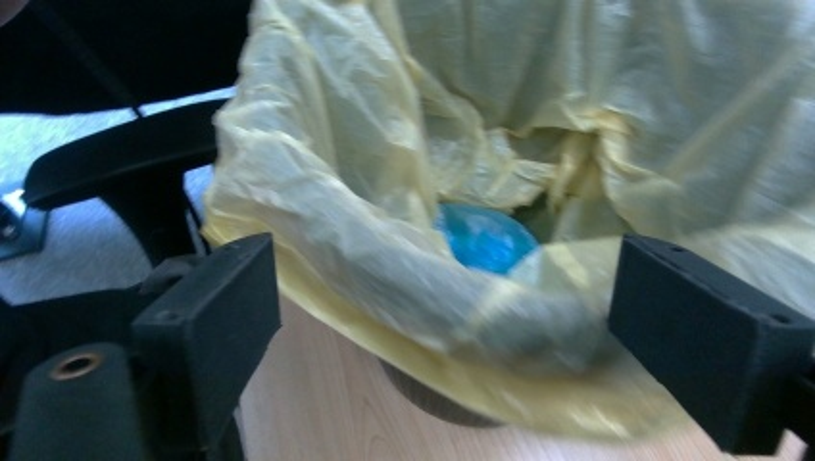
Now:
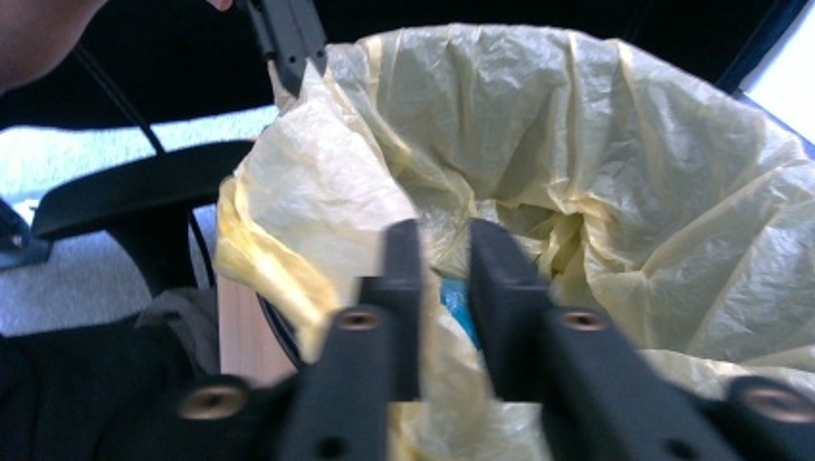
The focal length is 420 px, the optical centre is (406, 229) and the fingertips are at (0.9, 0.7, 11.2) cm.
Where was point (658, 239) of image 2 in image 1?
[681, 143]
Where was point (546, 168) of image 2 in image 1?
[560, 83]
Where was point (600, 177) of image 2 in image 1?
[619, 88]
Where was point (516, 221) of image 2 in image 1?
[525, 149]
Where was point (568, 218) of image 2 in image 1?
[581, 137]
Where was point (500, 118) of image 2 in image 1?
[509, 31]
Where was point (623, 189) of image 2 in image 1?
[643, 98]
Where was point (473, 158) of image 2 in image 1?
[481, 80]
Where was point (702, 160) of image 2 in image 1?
[730, 52]
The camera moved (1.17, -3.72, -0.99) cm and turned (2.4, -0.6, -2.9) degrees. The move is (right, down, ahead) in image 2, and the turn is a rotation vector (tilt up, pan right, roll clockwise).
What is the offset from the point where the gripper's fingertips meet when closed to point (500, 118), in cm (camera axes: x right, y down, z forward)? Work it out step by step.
In image 1: (509, 31)
Lens distortion: small
Corrected for the turn = (509, 31) rotated by (-2.4, 0.6, 2.9) degrees = (521, 57)
Shift in y = 57 - 118 = -61 px
Pixels from centre = 57 - 229 = -172 px
Depth = (focal length · move down - pixels from centre · move ahead) / shift = (420 · (-3.72) - (-172) · (-0.99)) / (-61) = (-1562.4 - 170.28) / (-61) = -1732.68 / (-61) = 28.4 cm
Right of the camera = (x - centre x) · depth / focal length = (500 - 406) · 28.4 / 420 = 6.4 cm
Down from the camera = (y - centre y) · depth / focal length = (118 - 229) · 28.4 / 420 = -7.5 cm
Offset = (right, down, depth) - fingertips = (6.4, -7.5, 28.4) - (0.9, 0.7, 11.2) = (5.5, -8.2, 17.2) cm
Would the fingertips close on that exact spot? no
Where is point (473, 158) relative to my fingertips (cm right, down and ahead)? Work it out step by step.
In image 1: (481, 80)
Lens distortion: small
Corrected for the turn = (481, 80) rotated by (-2.4, 0.6, 2.9) degrees = (491, 103)
Shift in y = 103 - 158 = -55 px
Pixels from centre = 103 - 229 = -126 px
Depth = (focal length · move down - pixels from centre · move ahead) / shift = (420 · (-3.72) - (-126) · (-0.99)) / (-55) = (-1562.4 - 124.74) / (-55) = -1687.14 / (-55) = 30.7 cm
Right of the camera = (x - centre x) · depth / focal length = (473 - 406) · 30.7 / 420 = 4.9 cm
Down from the camera = (y - centre y) · depth / focal length = (158 - 229) · 30.7 / 420 = -5.2 cm
Offset = (right, down, depth) - fingertips = (4.9, -5.2, 30.7) - (0.9, 0.7, 11.2) = (4.0, -5.9, 19.5) cm
Would the fingertips close on that exact spot? no
